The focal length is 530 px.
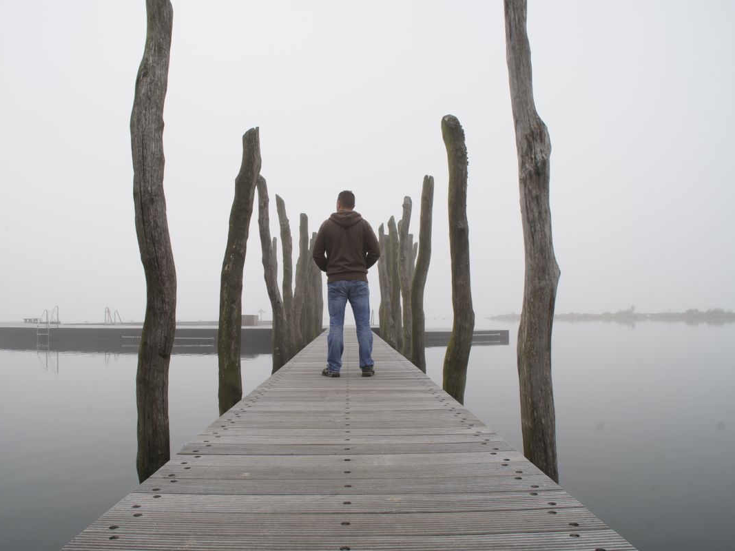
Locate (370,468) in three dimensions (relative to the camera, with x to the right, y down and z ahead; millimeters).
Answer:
(15, 882, 2427)

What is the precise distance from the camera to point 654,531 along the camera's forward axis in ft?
18.0

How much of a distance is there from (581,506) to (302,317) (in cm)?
1190

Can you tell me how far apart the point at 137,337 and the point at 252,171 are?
19143 mm

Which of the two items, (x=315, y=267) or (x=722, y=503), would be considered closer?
(x=722, y=503)

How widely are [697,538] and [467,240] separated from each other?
12.0 ft

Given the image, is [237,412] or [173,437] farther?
[173,437]

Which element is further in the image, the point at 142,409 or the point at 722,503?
the point at 722,503

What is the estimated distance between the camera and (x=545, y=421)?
356 centimetres

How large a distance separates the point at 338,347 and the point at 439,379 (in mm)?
10181

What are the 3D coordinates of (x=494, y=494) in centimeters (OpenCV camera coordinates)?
(50, 86, 211)

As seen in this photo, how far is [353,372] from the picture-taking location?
620 cm

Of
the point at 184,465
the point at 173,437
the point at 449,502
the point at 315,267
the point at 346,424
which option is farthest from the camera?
the point at 315,267

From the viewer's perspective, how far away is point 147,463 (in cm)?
346

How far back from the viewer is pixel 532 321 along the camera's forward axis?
3683mm

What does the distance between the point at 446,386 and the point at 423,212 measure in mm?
3592

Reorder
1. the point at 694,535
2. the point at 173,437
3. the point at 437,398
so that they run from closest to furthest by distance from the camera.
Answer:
the point at 437,398
the point at 694,535
the point at 173,437

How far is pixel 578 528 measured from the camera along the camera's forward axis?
5.85 feet

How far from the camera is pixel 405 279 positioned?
1151cm

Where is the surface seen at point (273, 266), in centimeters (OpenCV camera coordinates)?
(-151, -13, 843)

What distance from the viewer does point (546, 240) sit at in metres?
3.69

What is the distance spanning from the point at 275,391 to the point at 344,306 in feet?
4.06

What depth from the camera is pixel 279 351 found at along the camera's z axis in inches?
338
